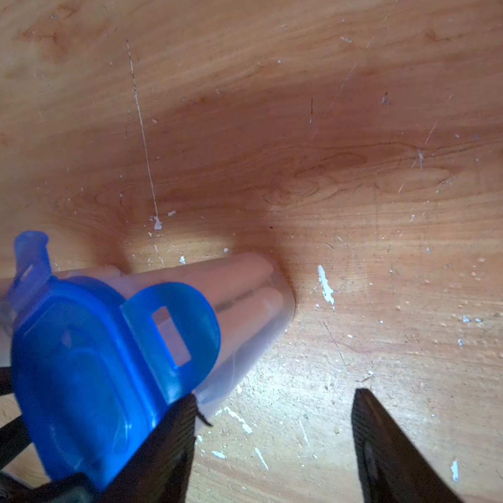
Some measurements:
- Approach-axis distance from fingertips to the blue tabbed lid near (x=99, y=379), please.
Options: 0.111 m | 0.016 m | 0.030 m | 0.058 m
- 0.016 m
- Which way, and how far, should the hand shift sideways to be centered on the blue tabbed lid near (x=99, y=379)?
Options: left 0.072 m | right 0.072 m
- left 0.072 m
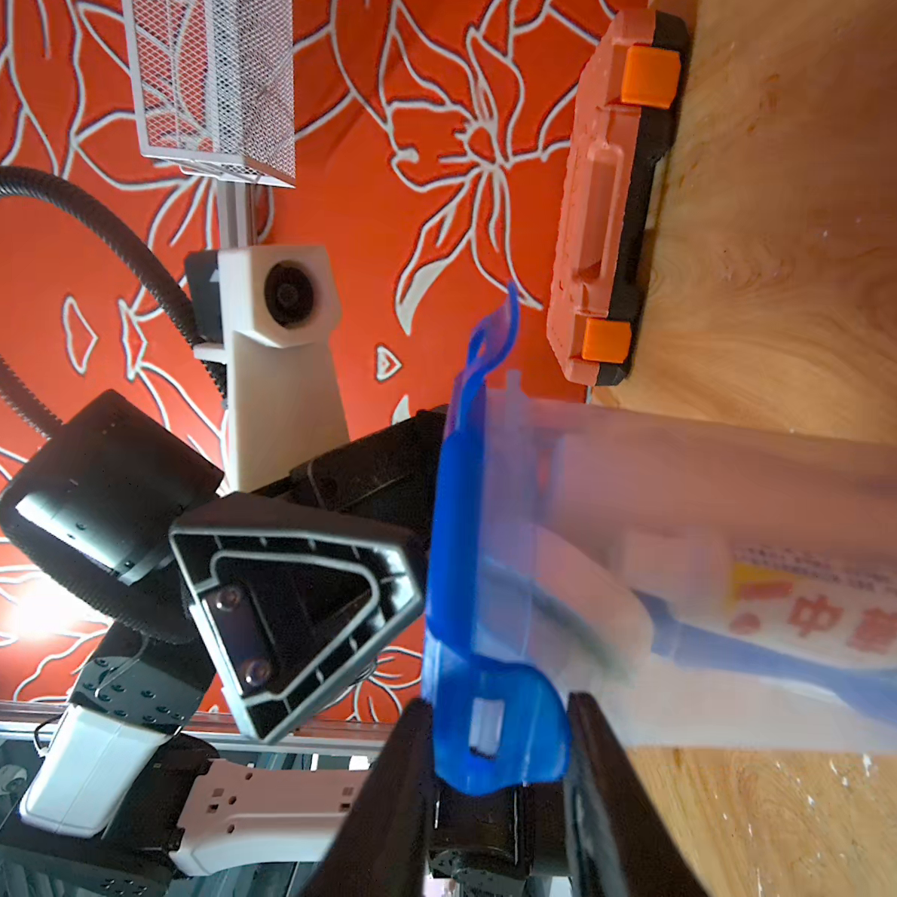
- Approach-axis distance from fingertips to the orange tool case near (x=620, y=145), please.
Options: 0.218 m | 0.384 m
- 0.384 m
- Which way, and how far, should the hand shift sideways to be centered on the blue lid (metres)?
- left 0.001 m
